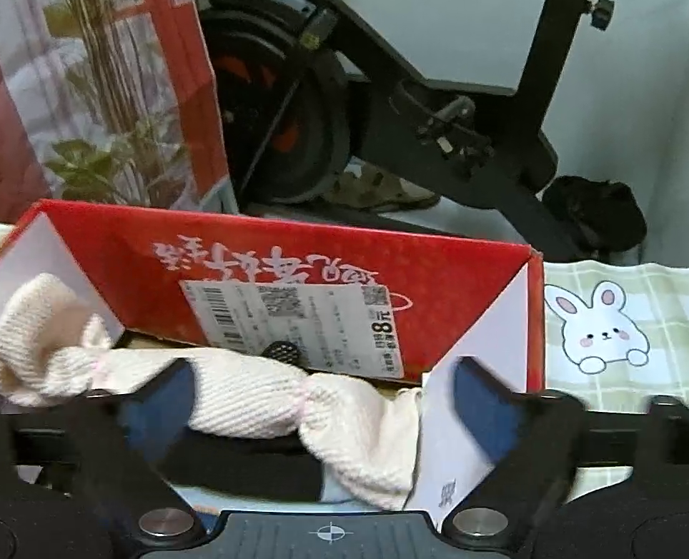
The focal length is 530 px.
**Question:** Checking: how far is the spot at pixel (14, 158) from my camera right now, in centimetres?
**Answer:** 63 cm

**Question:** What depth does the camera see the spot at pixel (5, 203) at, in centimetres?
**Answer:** 64 cm

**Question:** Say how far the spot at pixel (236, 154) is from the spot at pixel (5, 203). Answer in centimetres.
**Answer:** 58 cm

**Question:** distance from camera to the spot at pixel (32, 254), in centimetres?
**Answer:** 30 cm

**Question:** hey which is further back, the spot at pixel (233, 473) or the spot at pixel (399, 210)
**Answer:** The spot at pixel (399, 210)

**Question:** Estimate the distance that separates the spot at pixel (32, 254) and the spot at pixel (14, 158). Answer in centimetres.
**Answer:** 45 cm

